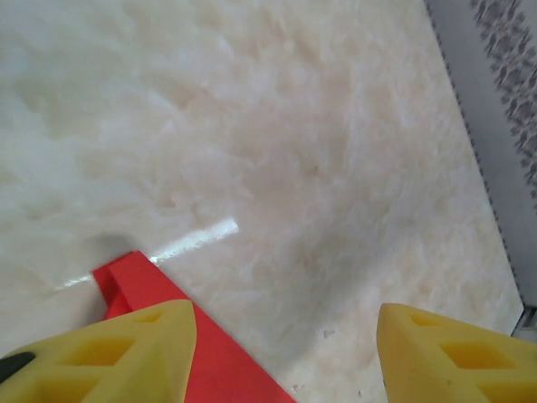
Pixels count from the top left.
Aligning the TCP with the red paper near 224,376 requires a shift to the left.
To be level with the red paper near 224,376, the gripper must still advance ninety-five millimetres.
